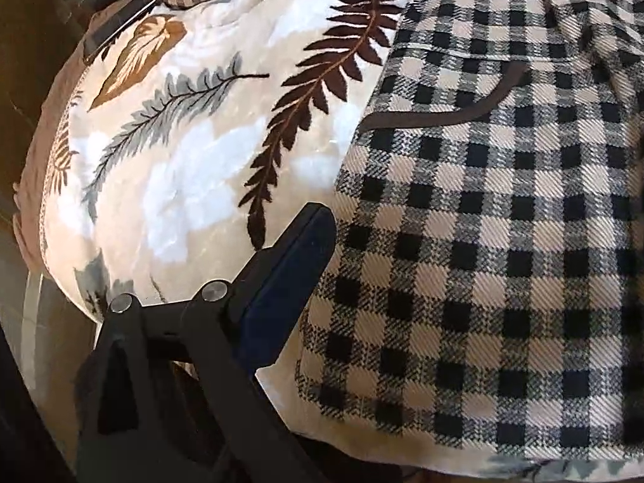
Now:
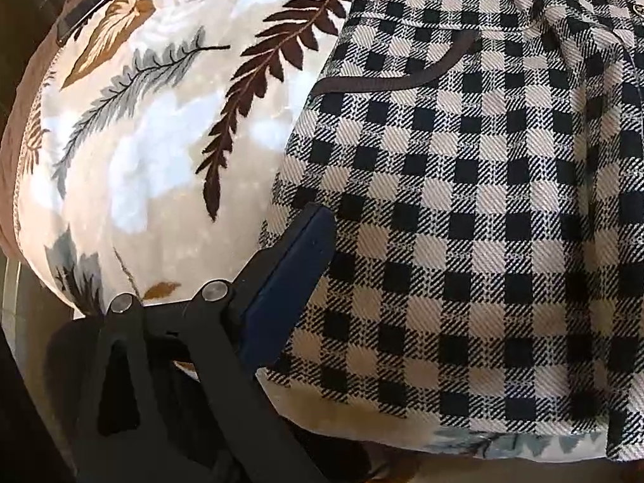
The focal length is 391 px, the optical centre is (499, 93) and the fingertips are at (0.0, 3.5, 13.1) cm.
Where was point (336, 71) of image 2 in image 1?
[385, 106]
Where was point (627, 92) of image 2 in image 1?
out of view
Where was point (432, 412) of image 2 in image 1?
[488, 442]
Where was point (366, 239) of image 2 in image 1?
[424, 279]
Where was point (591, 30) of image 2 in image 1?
[643, 64]
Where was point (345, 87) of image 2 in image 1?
[395, 123]
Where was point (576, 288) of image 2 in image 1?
[631, 321]
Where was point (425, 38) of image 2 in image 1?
[473, 70]
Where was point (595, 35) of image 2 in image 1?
out of view
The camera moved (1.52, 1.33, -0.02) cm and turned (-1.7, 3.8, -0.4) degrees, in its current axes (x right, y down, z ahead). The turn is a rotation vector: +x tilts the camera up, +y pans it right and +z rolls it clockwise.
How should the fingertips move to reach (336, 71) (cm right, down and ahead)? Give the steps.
Same point in image 1: (385, 106)
Lens distortion: small
Corrected for the turn = (385, 106) rotated by (1.7, -3.8, 0.4) degrees = (356, 94)
Disparity in y = 94 - 71 = 23 px
Pixels from centre = 94 - 93 = 1 px
Depth = (focal length × move down - pixels from centre × move ahead) / disparity = (391 × 1.33 - 1 × (-0.02)) / 23 = (520.03 - (-0.02)) / 23 = 520.05 / 23 = 22.6 cm
Right of the camera ≈ -10.0 cm
Down from the camera ≈ -1.3 cm
From the fingertips = (right, down, depth) - fingertips = (-10.0, -1.3, 22.6) - (0.0, 3.5, 13.1) = (-10.0, -4.8, 9.5) cm
If I closed now, would that point be between the fingertips? no
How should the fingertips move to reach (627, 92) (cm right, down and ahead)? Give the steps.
Same point in image 1: out of view, so can't triangulate
Estimated depth ≈ 18.0 cm
Right of the camera ≈ 6.1 cm
Down from the camera ≈ -0.1 cm
From the fingertips = (right, down, depth) - fingertips = (6.1, -0.1, 18.0) - (0.0, 3.5, 13.1) = (6.1, -3.6, 4.9) cm
If I closed now, would that point be between the fingertips? no
